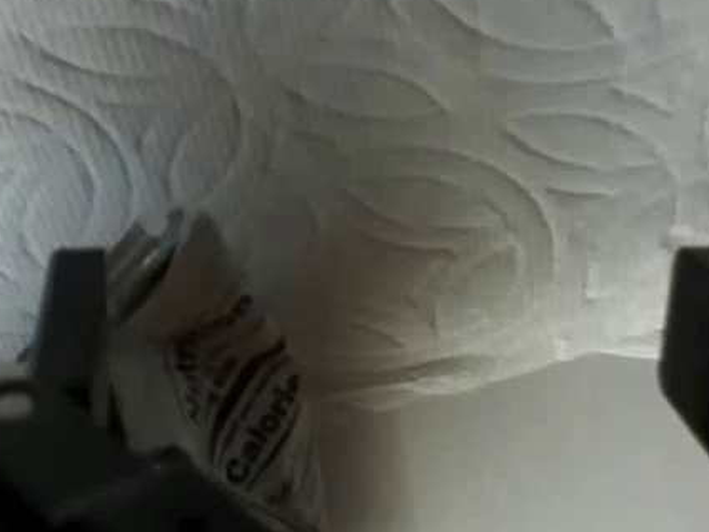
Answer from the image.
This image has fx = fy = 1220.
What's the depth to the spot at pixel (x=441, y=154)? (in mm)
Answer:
194 mm.
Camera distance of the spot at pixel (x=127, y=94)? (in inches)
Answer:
6.9 in.
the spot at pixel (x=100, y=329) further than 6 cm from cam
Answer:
Yes.
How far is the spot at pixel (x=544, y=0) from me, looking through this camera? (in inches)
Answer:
6.9 in.
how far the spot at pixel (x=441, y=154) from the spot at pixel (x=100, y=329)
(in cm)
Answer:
7.5 cm.
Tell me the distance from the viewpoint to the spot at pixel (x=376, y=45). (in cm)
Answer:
17.6 cm.
